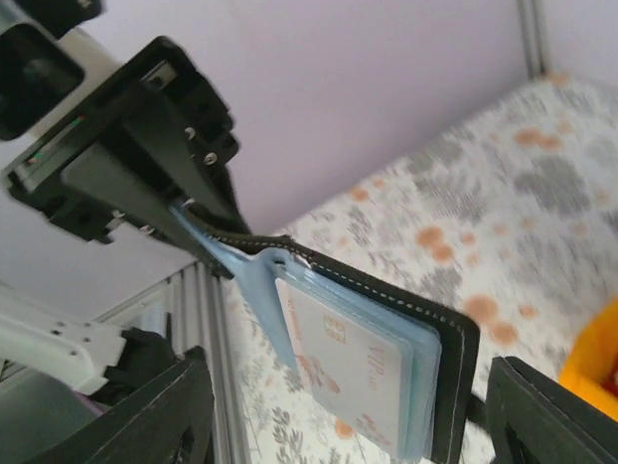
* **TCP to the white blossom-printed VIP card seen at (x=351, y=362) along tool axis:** 50 millimeters
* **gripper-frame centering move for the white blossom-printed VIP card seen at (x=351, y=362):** left by 1 millimeter, down by 40 millimeters
